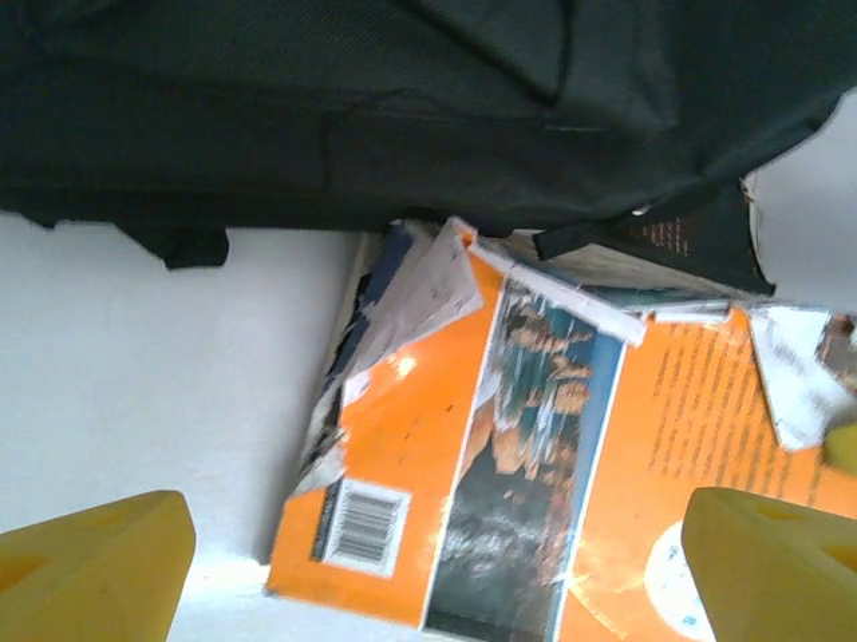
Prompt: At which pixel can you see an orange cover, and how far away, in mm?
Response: (455, 443), 199 mm

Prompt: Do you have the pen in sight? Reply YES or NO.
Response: NO

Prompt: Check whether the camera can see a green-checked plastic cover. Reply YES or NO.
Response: NO

